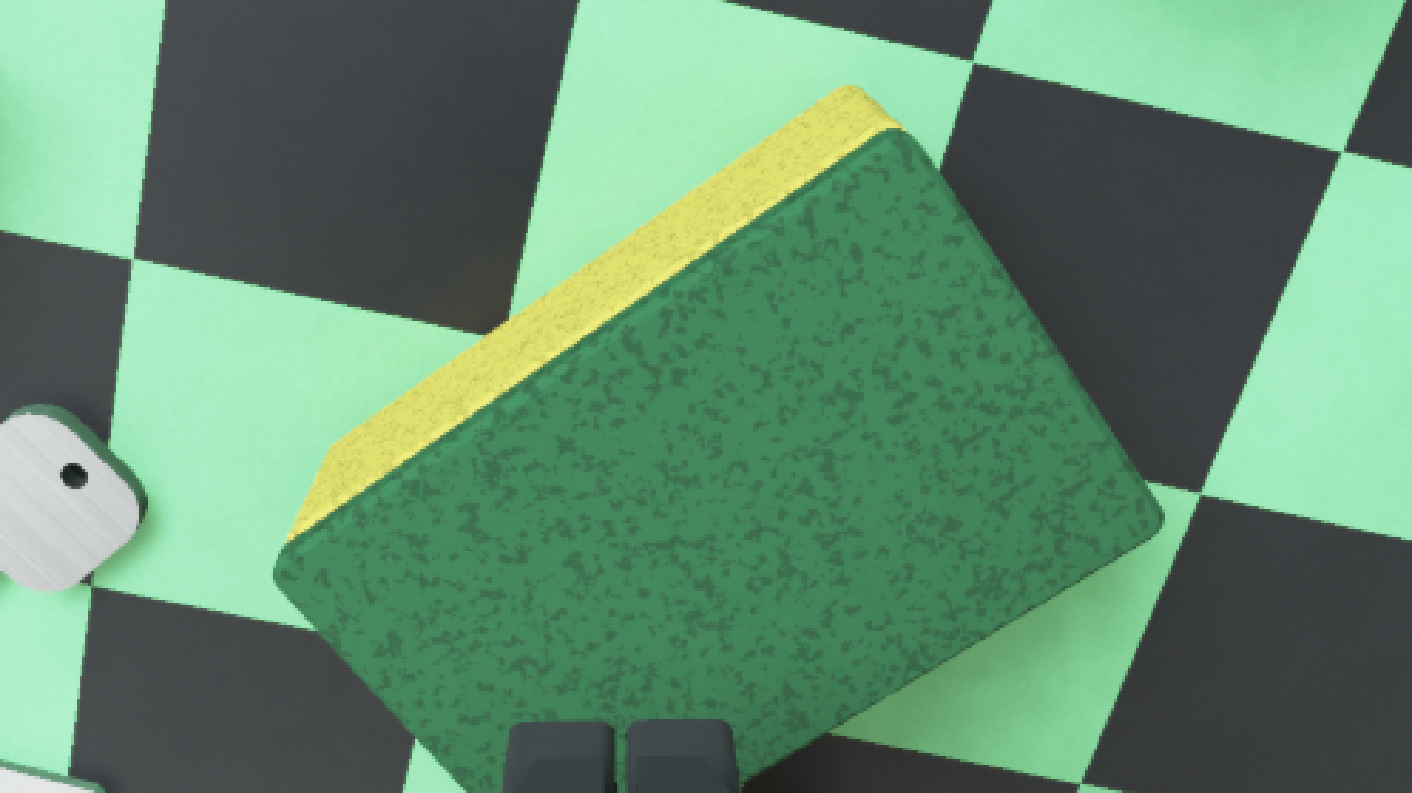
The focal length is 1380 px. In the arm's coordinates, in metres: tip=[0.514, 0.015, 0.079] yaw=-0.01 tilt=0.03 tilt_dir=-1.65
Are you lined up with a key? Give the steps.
Key: at (29, 513)
Going straight down, the gripper lands at: (618, 558)
Gap right in the image ≈ -0.084 m
Gap up in the image ≈ -0.010 m, ignoring height (the point only appears above the landing spot because of the viewpoint)
Image right, in the arm's axes = (cos(yaw), sin(yaw)) = (cos(-0.01), sin(-0.01)) = (1.000, -0.010)
Image up, in the arm's axes = (-sin(yaw), cos(yaw)) = (0.010, 1.000)
Move = gap right · image right + gap up · image up = -0.084 · (1.000, -0.010) + (-0.010) · (0.010, 1.000) = (-0.084, -0.009) m
New position = tip + move = (0.514, 0.015) + (-0.084, -0.009) = (0.430, 0.006) m
Distance to move = √((-0.084)² + (-0.009)²) = 0.084 m
Lined up (within 0.02 m)? 0.084 ≥ 0.02, so no
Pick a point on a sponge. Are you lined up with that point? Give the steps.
Sponge: at (720, 473)
Going straight down, the gripper lands at: (618, 558)
Gap right in the image ≈ 0.012 m
Gap up in the image ≈ 0.011 m
Image right, in the arm's axes = (cos(yaw), sin(yaw)) = (cos(-0.01), sin(-0.01)) = (1.000, -0.010)
Image up, in the arm's axes = (-sin(yaw), cos(yaw)) = (0.010, 1.000)
Move = gap right · image right + gap up · image up = 0.012 · (1.000, -0.010) + 0.011 · (0.010, 1.000) = (0.012, 0.011) m
New position = tip + move = (0.514, 0.015) + (0.012, 0.011) = (0.526, 0.026) m
Distance to move = √(0.012² + 0.011²) = 0.016 m
Lined up (within 0.02 m)? 0.016 < 0.02, so yes
